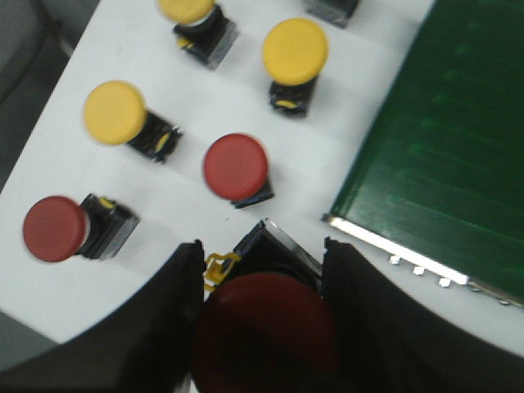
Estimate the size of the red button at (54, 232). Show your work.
Actual size: about 3.8 cm
Endpoints: (54, 196), (54, 261)
Size in pixels = 261 - 196 = 65 px
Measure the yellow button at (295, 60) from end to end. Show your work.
Actual size: about 3.8 cm
Endpoints: (295, 18), (295, 84)
Size in pixels = 84 - 18 = 66 px
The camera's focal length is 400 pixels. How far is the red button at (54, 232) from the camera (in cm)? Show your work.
Depth = focal length * actual size / size in pixels = 400 * 3.8 / 65 = 23.4 cm
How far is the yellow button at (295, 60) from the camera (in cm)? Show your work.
Depth = focal length * actual size / size in pixels = 400 * 3.8 / 66 = 23.0 cm
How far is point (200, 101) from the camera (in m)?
0.313
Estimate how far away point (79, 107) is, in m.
0.325
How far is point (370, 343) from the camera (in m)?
0.076
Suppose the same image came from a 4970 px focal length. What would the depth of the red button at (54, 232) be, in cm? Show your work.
Depth = focal length * actual size / size in pixels = 4970 * 3.8 / 65 = 290.6 cm
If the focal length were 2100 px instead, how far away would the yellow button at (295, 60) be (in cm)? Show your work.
Depth = focal length * actual size / size in pixels = 2100 * 3.8 / 66 = 120.9 cm
